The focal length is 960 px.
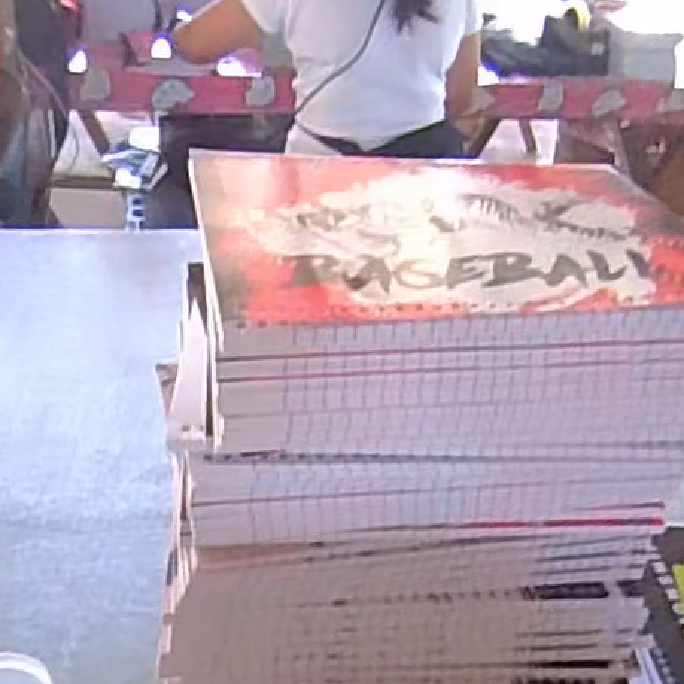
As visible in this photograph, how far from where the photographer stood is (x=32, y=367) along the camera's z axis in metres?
0.952

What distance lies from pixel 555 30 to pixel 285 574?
2.505 metres

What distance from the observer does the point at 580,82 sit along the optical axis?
2.271 metres

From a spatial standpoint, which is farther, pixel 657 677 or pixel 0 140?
pixel 0 140

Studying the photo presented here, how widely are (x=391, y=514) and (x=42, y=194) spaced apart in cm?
157.7

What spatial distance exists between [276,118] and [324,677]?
72.42 inches

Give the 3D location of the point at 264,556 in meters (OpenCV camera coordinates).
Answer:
(-0.030, 0.083, 0.376)

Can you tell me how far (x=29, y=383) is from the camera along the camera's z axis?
36.39 inches

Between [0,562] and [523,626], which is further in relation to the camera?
[0,562]

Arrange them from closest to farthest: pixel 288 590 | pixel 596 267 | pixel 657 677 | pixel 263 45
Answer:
pixel 596 267 < pixel 288 590 < pixel 657 677 < pixel 263 45

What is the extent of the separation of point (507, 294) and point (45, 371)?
0.707 metres

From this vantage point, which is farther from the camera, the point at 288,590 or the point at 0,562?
the point at 0,562

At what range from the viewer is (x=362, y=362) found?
310 millimetres

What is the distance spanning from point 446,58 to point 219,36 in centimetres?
52.5

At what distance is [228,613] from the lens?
382 millimetres

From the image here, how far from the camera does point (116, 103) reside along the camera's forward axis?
2.106 meters

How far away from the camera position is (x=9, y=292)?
3.535 ft

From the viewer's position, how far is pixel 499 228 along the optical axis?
1.235ft

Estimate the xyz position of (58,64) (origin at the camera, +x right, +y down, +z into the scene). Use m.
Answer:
(-0.576, -0.566, 1.997)

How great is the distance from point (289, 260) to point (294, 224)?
0.109ft

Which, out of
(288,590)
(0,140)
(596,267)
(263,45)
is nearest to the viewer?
(596,267)

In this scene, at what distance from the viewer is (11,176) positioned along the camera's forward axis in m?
1.722

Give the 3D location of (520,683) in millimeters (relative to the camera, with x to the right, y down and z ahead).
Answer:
(76, 145, 409)
